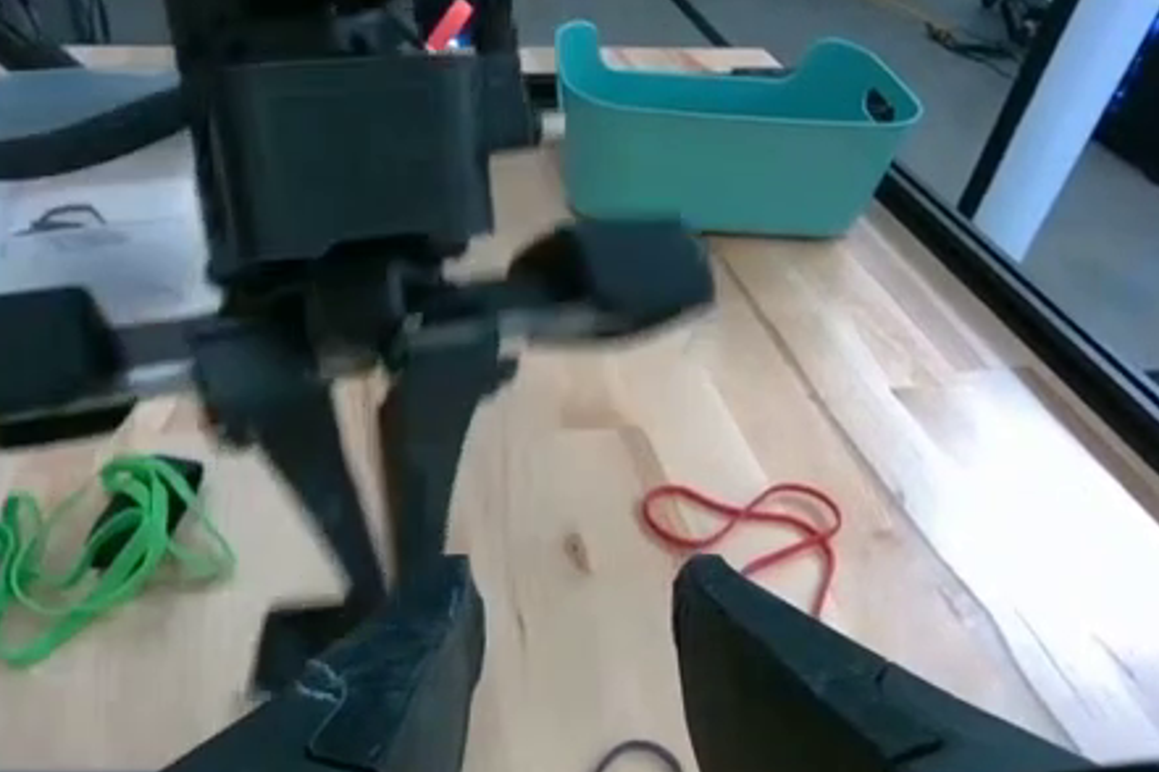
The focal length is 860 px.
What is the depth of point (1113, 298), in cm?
209.1
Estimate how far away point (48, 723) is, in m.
0.263
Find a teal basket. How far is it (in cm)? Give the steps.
Position in the image: (750, 153)
Edges: (565, 120), (898, 144)
Size in pixels = √((898 - 565)² + (144 - 120)²) = 334 px
True size ≈ 18.3 cm
Distance from the camera = focal length · true size / size in pixels = 860 · 18.3 / 334 = 47.1 cm
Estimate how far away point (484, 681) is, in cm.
28.5
